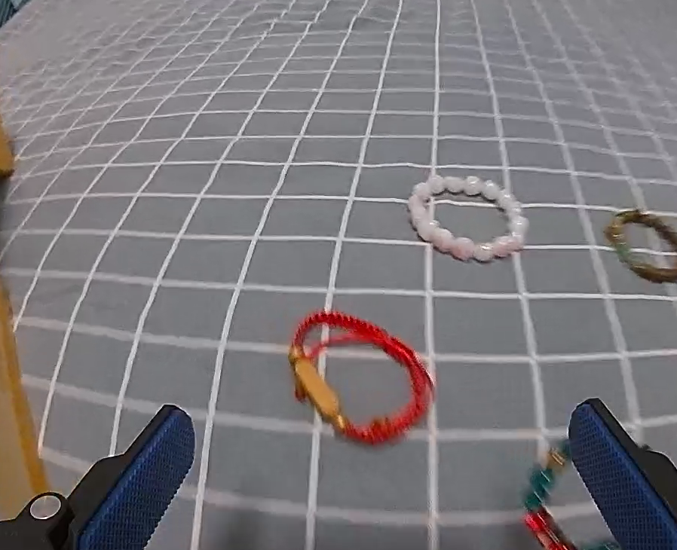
What's the camera depth reading for the spot at pixel (375, 89)?
1) 121.2 cm
2) 56.2 cm
3) 82.5 cm
4) 38.2 cm
4) 38.2 cm
Is the spot at pixel (195, 481) less than 14 cm away from where the picture was taken?
1) Yes
2) No
2) No
Depth check: is the spot at pixel (102, 331) in front of the spot at pixel (326, 150) from the camera's point of view?
1) Yes
2) No
1) Yes
